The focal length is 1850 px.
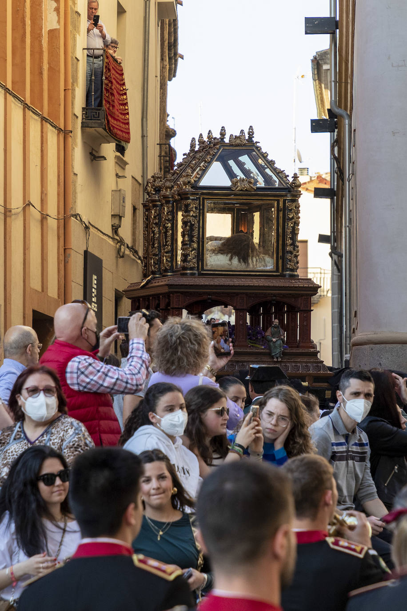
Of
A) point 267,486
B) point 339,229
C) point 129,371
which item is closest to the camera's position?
point 267,486

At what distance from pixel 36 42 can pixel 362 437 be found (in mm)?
18266

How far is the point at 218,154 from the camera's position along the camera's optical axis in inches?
983

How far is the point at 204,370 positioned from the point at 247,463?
8.91 metres

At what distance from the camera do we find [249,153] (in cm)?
2500

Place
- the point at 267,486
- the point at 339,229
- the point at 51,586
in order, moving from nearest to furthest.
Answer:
the point at 267,486, the point at 51,586, the point at 339,229

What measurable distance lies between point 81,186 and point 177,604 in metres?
27.6

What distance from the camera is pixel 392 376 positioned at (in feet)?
44.2

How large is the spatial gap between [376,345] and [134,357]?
322 inches

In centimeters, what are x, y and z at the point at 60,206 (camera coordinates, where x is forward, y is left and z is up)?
(3097, 239, 165)

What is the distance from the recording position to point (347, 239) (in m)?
38.5

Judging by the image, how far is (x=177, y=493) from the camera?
9031 mm

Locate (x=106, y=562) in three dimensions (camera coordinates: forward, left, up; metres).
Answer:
(5.70, 0.30, -0.79)

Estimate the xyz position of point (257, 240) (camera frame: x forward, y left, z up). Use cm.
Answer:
(2462, -71, 87)

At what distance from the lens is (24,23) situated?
90.1 feet

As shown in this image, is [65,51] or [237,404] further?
[65,51]

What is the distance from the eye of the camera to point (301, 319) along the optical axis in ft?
79.2

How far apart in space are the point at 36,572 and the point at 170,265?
17009 mm

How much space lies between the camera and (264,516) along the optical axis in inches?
185

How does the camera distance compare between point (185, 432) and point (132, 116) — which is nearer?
point (185, 432)

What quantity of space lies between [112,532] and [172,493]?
3087 millimetres

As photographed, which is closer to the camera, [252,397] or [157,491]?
[157,491]

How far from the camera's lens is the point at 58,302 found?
30234 millimetres
